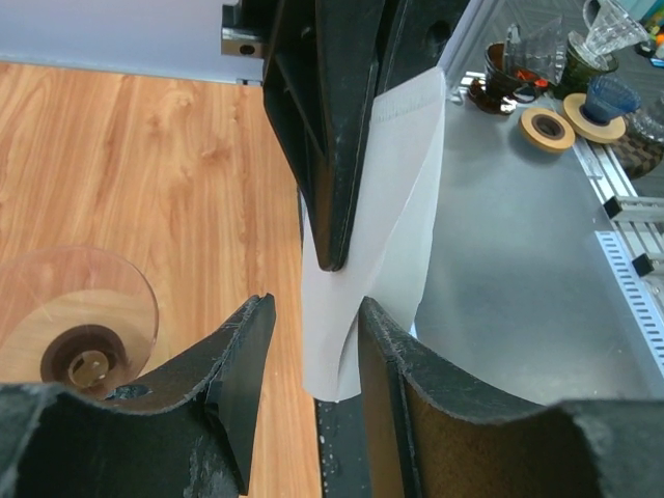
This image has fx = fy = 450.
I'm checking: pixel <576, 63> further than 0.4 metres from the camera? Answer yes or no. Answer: Yes
